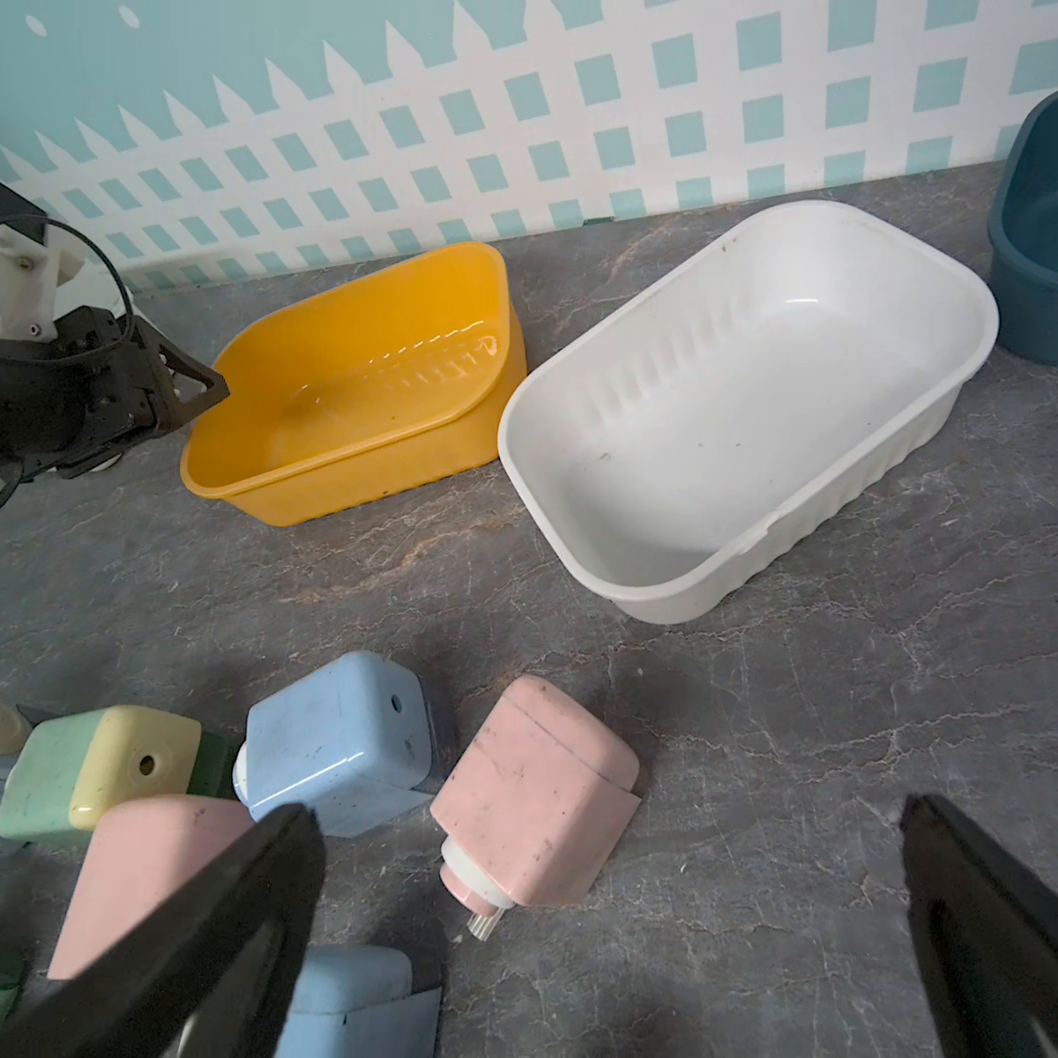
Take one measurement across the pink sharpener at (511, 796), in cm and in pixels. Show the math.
Real span ≈ 7.7 cm
Edges: (457, 761), (606, 859)
Apparent span = √((606 − 457)² + (859 − 761)²) = 178 px
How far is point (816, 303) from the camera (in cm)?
39.1
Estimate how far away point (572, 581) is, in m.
0.35
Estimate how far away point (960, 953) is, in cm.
8.0
